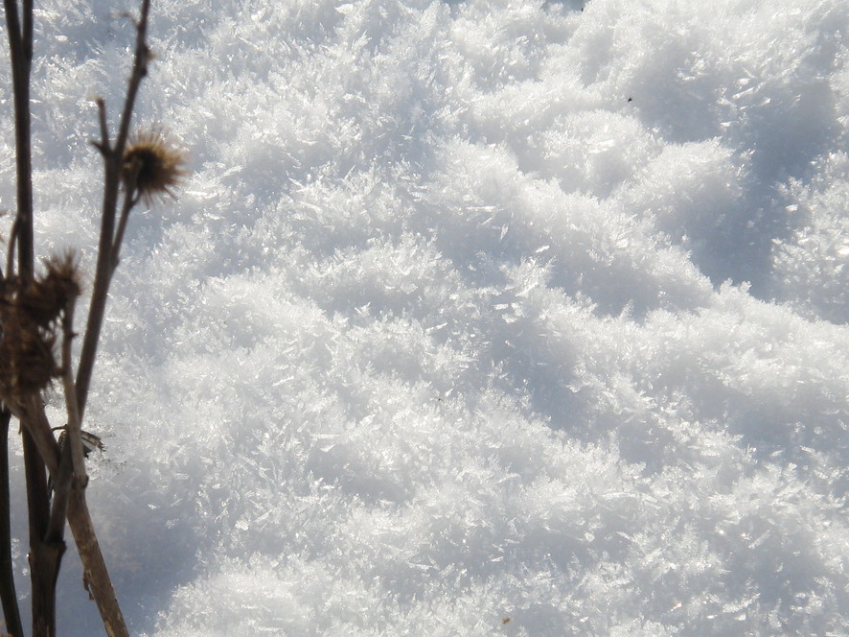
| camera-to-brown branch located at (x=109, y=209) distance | 22 cm |
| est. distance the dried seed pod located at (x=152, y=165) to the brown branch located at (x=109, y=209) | 3 cm |
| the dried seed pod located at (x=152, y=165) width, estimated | 2 cm |
